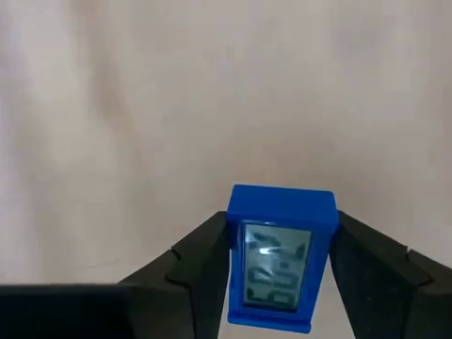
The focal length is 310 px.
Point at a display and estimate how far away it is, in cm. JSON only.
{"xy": [277, 248], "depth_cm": 9.8}
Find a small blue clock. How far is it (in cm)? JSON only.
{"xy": [282, 219], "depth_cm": 9.3}
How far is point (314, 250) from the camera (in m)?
0.097
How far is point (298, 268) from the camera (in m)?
0.101
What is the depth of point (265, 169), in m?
0.147
